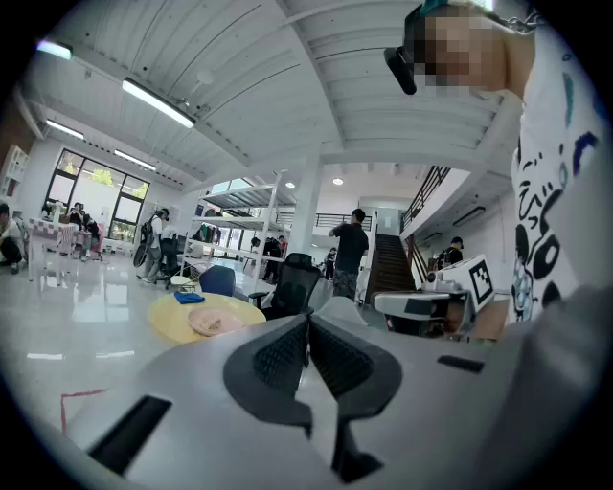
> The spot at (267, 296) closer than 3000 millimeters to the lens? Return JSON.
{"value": true}
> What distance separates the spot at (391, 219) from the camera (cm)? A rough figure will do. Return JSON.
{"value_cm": 598}
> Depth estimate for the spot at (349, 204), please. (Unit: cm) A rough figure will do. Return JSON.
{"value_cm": 632}
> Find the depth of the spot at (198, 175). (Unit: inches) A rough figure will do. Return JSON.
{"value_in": 133}
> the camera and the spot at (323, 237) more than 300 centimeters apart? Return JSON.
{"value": true}
